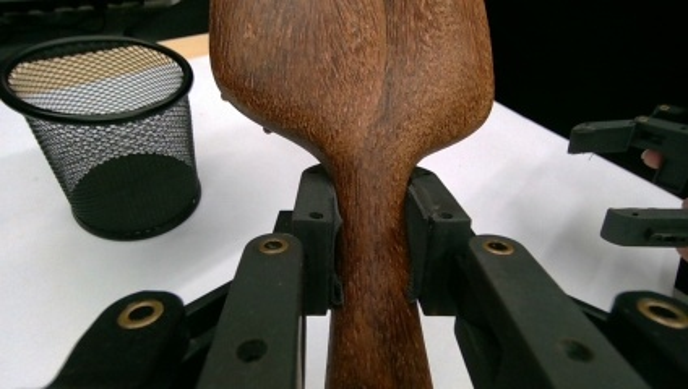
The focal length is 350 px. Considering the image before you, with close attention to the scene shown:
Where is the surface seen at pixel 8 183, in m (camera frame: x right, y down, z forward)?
(-0.232, -0.008, 0.242)

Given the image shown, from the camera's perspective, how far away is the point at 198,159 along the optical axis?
29.3 centimetres

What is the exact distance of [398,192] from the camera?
76 mm

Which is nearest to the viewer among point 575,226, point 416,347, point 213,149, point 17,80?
point 416,347

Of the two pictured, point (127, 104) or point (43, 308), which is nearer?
point (43, 308)

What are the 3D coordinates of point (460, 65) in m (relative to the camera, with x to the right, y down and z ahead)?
(0.028, -0.031, 0.085)

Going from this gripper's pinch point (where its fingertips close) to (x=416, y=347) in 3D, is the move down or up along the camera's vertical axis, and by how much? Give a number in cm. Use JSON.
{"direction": "down", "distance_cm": 3.0}

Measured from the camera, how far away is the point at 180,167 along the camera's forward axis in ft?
0.73

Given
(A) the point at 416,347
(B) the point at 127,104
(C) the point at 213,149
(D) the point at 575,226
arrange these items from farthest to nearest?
1. (D) the point at 575,226
2. (C) the point at 213,149
3. (B) the point at 127,104
4. (A) the point at 416,347

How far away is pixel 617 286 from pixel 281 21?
336 millimetres

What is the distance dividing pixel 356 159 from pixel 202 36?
1.672 feet

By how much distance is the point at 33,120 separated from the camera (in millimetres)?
168

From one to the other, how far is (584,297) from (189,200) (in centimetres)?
30.7

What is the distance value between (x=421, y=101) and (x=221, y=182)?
0.23 metres

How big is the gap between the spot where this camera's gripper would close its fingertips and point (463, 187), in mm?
248

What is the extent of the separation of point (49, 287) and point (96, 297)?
2.6 centimetres

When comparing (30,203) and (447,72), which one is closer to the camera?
(447,72)

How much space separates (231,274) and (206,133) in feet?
0.49

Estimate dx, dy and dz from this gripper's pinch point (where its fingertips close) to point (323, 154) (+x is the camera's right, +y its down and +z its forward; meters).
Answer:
(-0.014, -0.011, -0.033)

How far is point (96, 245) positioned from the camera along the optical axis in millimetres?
223

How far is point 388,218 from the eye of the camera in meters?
0.08

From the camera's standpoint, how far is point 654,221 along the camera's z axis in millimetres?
187

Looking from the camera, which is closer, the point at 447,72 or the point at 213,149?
the point at 447,72

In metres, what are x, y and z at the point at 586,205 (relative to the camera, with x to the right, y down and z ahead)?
(0.247, 0.010, 0.355)

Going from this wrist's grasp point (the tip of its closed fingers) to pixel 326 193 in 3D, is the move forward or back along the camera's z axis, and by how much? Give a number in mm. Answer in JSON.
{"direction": "back", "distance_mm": 34}

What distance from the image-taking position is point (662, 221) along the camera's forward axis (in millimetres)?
186

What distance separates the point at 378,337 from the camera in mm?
74
